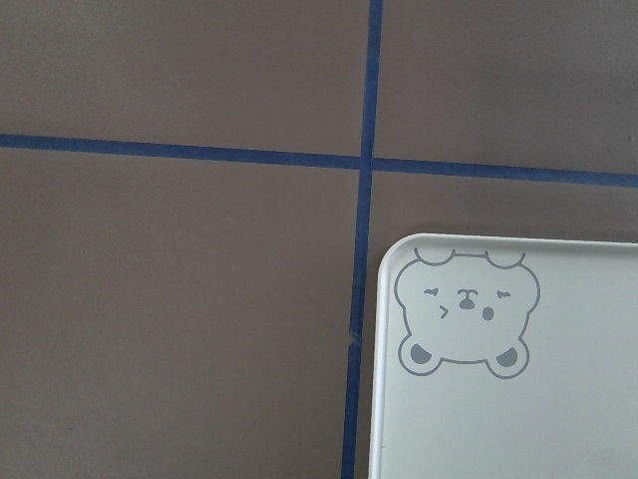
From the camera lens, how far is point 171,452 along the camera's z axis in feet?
1.169

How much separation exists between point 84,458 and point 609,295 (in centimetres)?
42.6

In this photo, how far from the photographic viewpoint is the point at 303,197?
0.355 meters

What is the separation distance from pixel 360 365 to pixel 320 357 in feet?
0.103

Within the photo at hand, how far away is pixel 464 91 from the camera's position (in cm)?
35.7

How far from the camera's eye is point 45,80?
1.146 feet

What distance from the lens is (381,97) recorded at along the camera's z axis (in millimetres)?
355

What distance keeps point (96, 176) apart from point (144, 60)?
9.5 cm

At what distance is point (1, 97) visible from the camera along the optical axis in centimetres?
34.8

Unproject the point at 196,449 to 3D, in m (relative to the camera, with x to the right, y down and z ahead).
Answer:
(-0.094, 0.160, 0.357)

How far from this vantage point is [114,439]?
355 millimetres

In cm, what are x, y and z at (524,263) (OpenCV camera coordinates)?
(15.9, 1.7, 35.9)

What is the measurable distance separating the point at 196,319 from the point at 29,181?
164mm

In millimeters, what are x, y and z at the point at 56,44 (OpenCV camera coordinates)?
(-199, -149, 349)

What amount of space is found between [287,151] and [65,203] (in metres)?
0.173

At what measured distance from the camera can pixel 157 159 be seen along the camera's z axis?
1.156ft

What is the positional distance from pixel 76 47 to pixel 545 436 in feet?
1.536

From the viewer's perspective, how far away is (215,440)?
1.171 ft
